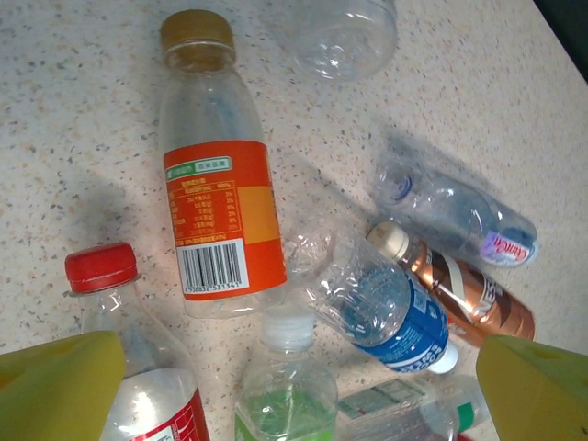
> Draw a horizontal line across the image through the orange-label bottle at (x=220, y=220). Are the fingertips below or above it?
below
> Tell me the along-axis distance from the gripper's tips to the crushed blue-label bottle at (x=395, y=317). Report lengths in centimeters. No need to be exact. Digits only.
11
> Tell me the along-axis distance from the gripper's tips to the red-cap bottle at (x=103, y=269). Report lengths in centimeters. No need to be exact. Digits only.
6
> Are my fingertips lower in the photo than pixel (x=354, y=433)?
no
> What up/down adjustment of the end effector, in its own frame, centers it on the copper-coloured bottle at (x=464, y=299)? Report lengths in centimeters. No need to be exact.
down by 11
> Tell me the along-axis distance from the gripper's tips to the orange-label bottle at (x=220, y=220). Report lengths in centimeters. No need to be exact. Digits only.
8
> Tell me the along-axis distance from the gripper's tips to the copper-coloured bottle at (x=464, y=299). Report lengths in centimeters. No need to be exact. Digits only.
15
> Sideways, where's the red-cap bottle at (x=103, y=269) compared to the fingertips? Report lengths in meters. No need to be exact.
left by 0.09
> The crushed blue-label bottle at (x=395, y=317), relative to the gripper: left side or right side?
right
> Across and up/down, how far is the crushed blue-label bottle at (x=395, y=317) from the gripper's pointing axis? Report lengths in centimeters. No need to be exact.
right by 6, down by 8
